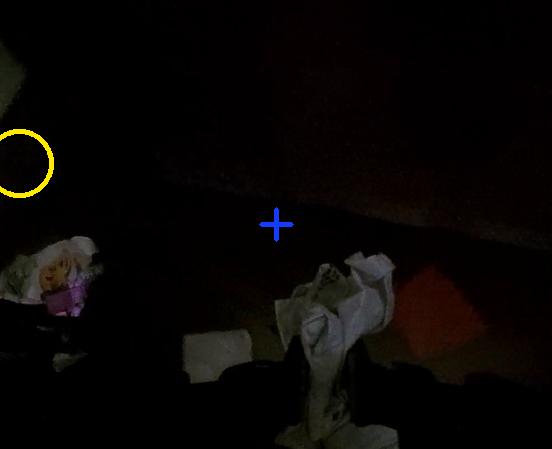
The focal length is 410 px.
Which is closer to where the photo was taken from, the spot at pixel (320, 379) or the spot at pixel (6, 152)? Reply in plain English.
Looks like the spot at pixel (320, 379).
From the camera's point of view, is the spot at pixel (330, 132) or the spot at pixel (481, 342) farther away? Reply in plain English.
The spot at pixel (481, 342) is the more distant one.
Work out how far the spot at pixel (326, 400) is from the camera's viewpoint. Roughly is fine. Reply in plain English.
11 cm from the camera.
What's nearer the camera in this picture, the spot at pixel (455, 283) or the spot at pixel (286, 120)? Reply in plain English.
the spot at pixel (286, 120)
